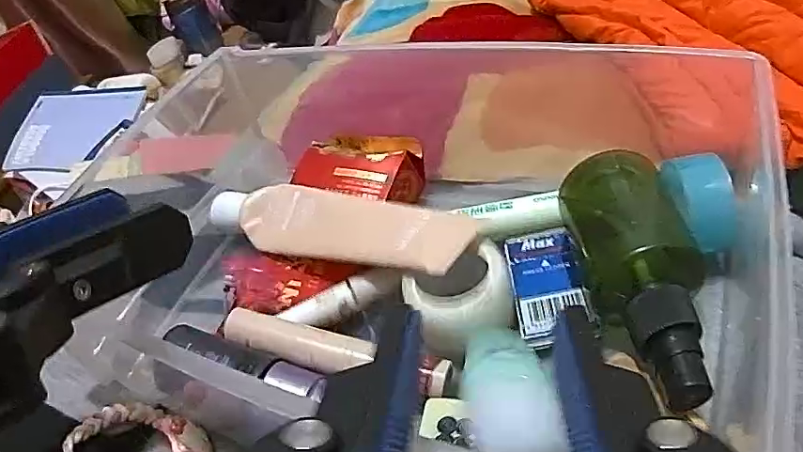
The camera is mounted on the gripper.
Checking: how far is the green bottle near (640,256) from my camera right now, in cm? Roughly 17.5 centimeters from the viewpoint.
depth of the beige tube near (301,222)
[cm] Somewhere near 23.3 centimeters.
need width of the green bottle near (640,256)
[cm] Around 3.8 centimeters, I'd say.
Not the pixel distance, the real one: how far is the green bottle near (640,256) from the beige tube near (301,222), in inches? My estimate is 5.4 inches.
